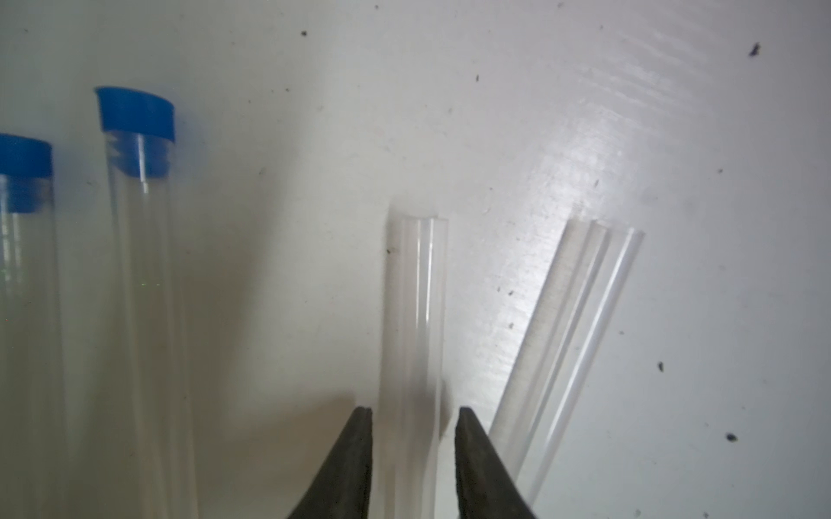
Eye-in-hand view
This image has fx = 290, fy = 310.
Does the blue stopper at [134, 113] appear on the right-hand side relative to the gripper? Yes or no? no
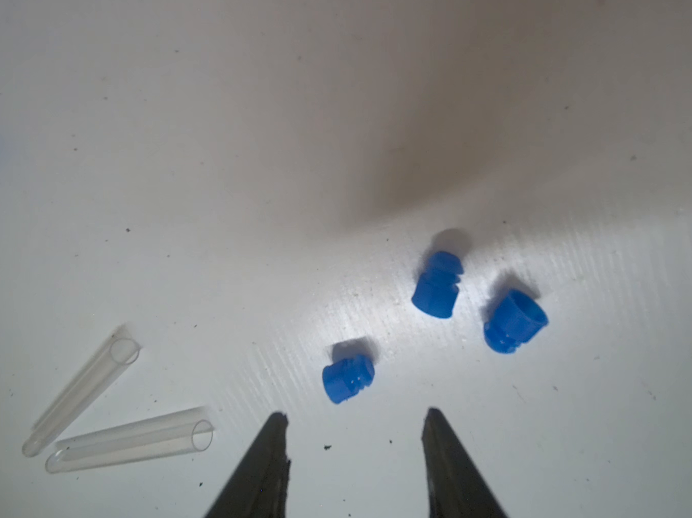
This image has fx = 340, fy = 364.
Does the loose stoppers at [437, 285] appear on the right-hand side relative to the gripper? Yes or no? yes
